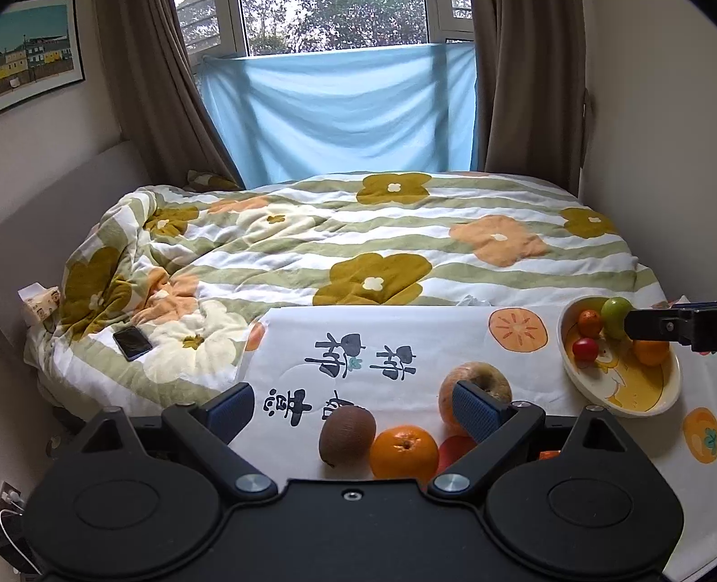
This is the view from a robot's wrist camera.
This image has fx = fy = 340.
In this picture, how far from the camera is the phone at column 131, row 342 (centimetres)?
71.2 cm.
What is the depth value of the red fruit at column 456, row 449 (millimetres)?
292 mm.
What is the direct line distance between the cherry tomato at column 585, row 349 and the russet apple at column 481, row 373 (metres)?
0.165 m.
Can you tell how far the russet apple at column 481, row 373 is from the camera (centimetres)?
28.9 cm.
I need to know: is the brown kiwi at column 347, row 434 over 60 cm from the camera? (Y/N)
N.
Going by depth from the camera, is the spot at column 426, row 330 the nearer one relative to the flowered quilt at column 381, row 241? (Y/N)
Y.
